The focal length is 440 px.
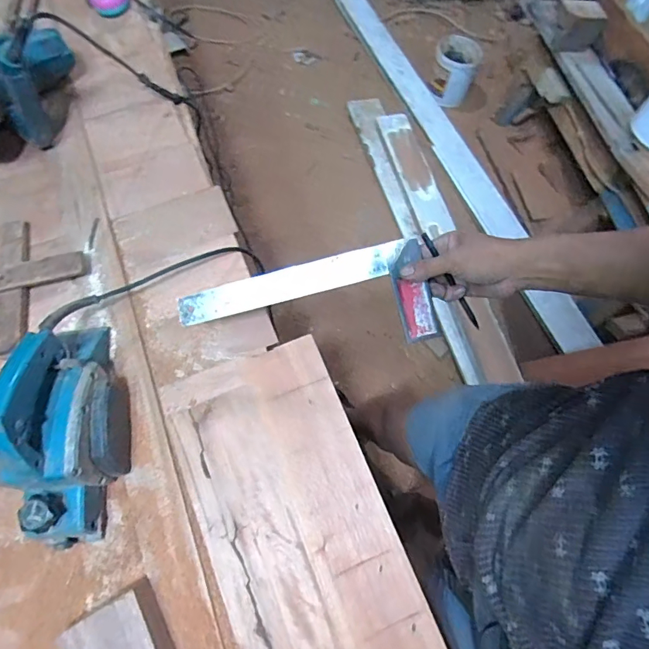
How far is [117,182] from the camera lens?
0.742 m

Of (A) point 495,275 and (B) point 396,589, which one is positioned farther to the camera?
(B) point 396,589

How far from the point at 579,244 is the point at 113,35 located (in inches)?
35.24

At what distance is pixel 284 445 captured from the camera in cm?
58.1

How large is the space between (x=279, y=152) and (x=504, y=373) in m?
1.113

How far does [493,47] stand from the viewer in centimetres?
212.7

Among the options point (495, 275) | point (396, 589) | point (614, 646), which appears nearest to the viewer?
point (614, 646)

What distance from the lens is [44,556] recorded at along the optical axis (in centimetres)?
58.3

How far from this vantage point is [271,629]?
1.723 feet

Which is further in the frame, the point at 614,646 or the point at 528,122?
the point at 528,122

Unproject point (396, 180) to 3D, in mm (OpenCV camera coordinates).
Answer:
(266, -531, 1620)

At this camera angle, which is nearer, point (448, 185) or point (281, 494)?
point (281, 494)

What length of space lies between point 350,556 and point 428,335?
0.283 meters

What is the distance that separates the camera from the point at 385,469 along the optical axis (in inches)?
49.78

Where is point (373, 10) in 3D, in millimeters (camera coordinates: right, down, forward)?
(242, -1561, 2173)

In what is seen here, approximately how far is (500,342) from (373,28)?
173.2 cm

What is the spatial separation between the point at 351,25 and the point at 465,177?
3.615 feet

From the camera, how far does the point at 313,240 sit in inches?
63.41

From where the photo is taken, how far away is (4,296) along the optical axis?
66.8cm

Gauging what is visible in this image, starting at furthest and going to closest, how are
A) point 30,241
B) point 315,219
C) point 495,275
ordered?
point 315,219 > point 30,241 > point 495,275

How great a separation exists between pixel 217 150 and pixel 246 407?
1.376m

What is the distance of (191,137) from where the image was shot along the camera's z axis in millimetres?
775

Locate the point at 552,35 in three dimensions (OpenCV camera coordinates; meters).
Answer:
(0.683, -0.865, 1.299)
